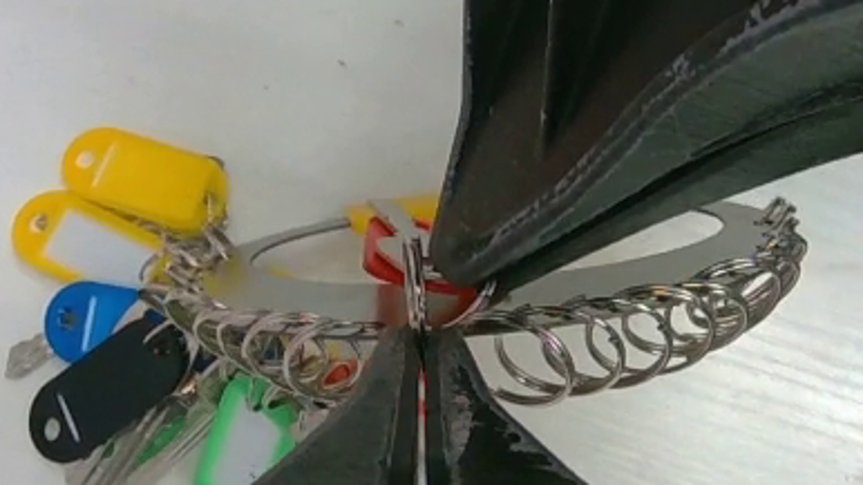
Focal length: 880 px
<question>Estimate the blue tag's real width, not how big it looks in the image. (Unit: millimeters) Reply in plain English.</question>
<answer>21 mm or so.</answer>
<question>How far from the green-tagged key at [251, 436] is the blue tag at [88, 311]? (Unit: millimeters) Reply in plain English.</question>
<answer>They're about 52 mm apart.</answer>
